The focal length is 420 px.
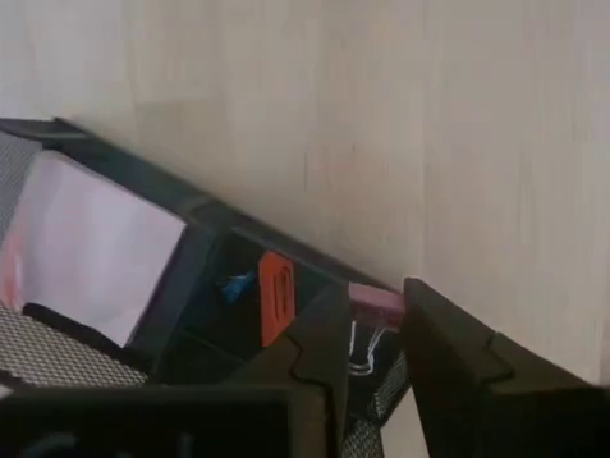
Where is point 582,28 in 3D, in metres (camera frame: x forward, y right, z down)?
(0.180, 0.126, -0.091)

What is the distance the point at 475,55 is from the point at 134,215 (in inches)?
7.12

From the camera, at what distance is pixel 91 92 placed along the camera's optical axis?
0.21 meters

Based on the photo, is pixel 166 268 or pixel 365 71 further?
pixel 166 268

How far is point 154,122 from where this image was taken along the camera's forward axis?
0.21 metres

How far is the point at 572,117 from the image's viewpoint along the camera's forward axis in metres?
0.19

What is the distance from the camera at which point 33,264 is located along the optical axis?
0.21m

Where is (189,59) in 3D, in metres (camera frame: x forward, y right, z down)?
(0.199, -0.054, -0.080)

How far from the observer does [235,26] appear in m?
0.19

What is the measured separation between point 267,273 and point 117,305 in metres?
0.08

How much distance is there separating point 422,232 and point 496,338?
14.4 cm

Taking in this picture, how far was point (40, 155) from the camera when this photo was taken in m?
0.20

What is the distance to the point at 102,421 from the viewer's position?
3.6cm

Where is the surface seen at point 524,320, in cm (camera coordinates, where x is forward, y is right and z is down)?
(21.2, 11.6, 4.8)

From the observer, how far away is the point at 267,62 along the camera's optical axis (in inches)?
7.73

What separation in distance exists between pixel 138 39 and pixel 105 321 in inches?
5.61

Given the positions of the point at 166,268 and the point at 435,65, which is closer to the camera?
the point at 435,65

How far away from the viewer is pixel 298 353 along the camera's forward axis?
6.4 centimetres

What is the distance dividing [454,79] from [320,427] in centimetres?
18.2

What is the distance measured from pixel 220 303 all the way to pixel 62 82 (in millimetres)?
134

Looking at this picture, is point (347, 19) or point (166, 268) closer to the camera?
point (347, 19)
